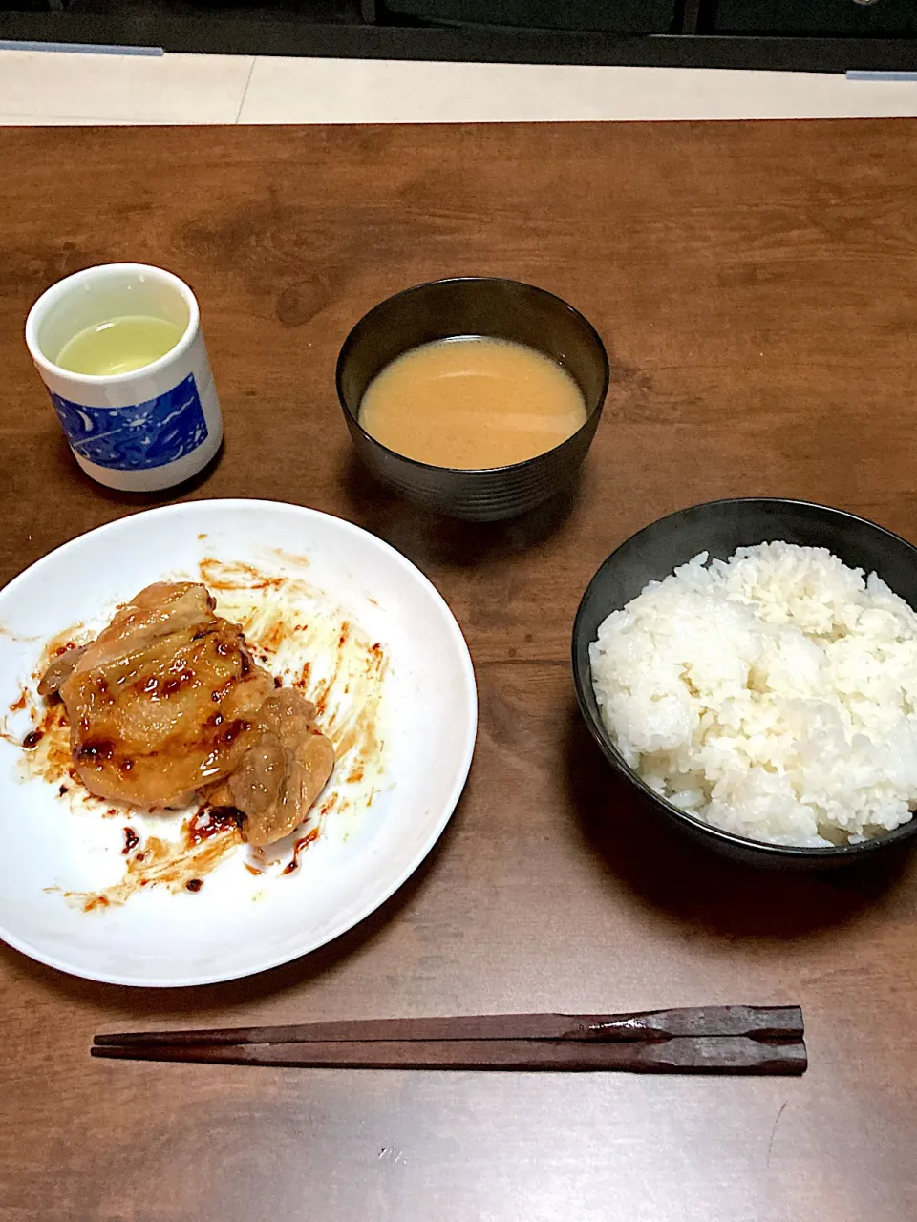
(1) Is the white teacup @ (134, 402) more than 50 millimetres wide, edge to edge? True or false?
Solution: true
(2) Is the bowl rim @ (466, 282) more than 70 millimetres wide, edge to edge? True or false?
Solution: true
(3) Is the grilled chicken piece @ (159, 699) more than 60 millimetres wide, edge to edge? True or false?
Solution: true
(4) Is the wooden chopsticks @ (501, 1040) more than 30 millimetres wide, edge to edge? True or false?
Solution: false
(5) I'm curious how long the wooden chopsticks @ (501, 1040) is. In millimetres, please. Answer in a sentence.
Solution: Physically, the wooden chopsticks @ (501, 1040) is about 229 millimetres in length.
(6) If you stretched a string from the grilled chicken piece @ (159, 699) straight to the bowl rim @ (466, 282), how long would it be (millimetres)? Answer in a sentence.
Solution: The bowl rim @ (466, 282) lies at a distance from the grilled chicken piece @ (159, 699) of about 209 millimetres.
(7) How long would the white teacup @ (134, 402) be if I held it up to a ruler (millimetres)? Answer in a sentence.
Solution: Measured end to end, the white teacup @ (134, 402) is approximately 91 millimetres.
